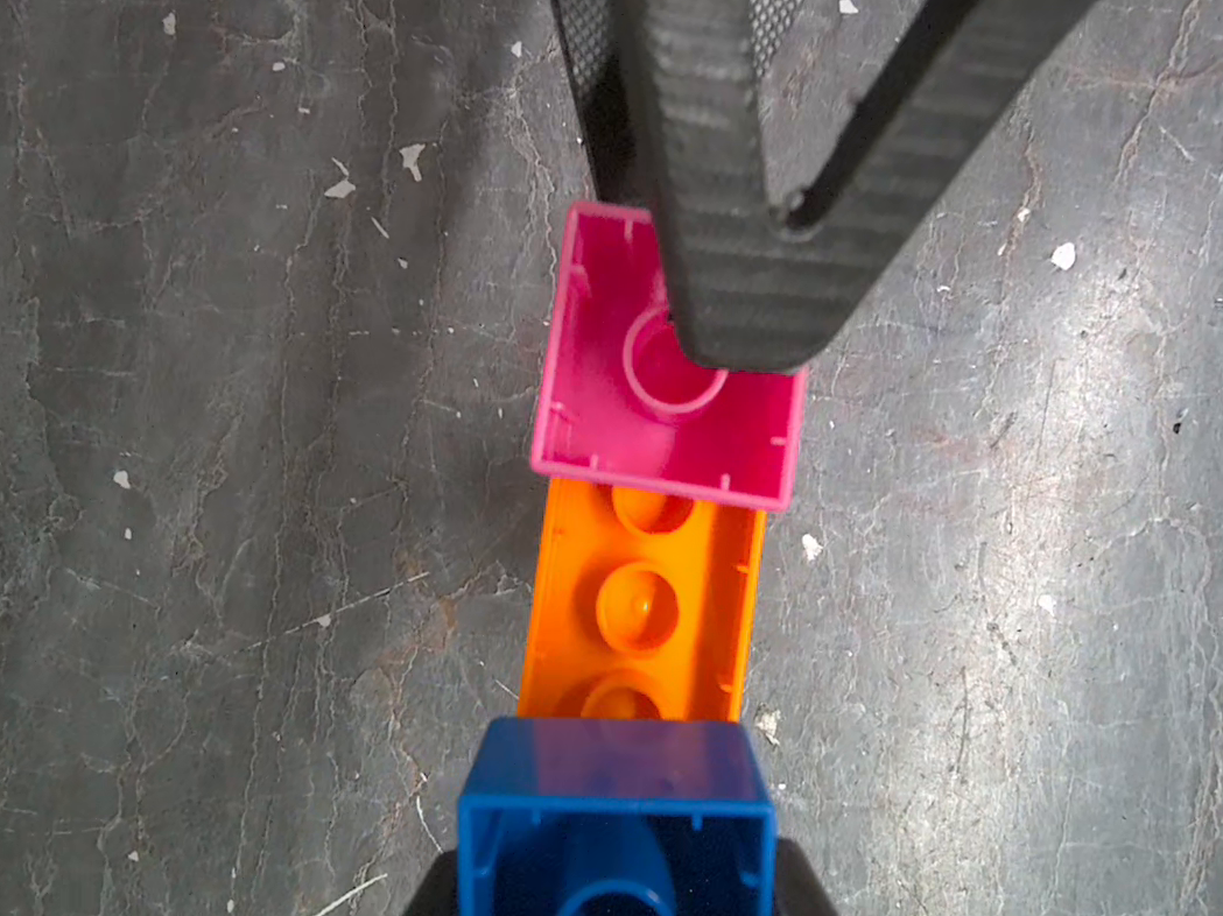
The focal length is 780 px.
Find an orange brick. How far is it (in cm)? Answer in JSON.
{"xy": [645, 587], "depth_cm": 11.1}
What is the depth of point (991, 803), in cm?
23.6
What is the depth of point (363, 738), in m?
0.245
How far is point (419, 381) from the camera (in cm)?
24.6
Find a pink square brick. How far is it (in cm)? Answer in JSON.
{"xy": [653, 422], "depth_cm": 9.9}
